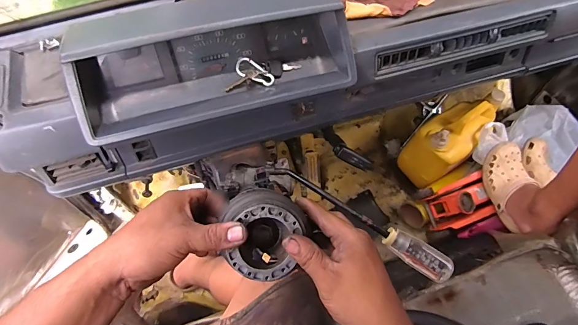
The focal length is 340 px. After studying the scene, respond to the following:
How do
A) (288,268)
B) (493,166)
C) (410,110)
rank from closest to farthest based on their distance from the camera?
(288,268) < (493,166) < (410,110)

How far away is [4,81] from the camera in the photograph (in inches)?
18.77

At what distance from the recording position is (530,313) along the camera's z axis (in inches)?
24.03

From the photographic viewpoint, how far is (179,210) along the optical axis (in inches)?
14.05

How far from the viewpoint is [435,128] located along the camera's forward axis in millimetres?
1016

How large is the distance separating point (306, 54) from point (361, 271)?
0.37 metres

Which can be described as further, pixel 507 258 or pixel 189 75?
pixel 507 258

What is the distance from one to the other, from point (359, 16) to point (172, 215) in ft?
1.37

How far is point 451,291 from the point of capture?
0.65 meters

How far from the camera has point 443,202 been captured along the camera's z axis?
978 millimetres

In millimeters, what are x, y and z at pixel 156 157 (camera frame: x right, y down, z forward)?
(-221, -8, 574)

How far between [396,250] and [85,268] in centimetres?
41.1

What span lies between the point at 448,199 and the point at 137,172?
81.4 cm

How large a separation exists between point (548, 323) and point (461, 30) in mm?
522

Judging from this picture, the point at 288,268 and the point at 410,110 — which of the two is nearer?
the point at 288,268

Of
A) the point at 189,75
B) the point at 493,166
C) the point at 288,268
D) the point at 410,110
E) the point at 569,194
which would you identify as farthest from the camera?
the point at 410,110

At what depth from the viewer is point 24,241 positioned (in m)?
0.79

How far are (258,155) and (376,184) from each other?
0.64 metres

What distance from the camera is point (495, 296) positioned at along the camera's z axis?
2.092ft

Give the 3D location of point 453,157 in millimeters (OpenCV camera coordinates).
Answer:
(485, -14, 1014)

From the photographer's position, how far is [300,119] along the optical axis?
620 mm

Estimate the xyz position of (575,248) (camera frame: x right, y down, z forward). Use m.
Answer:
(0.609, 0.182, 0.729)

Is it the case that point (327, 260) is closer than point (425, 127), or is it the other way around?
point (327, 260)
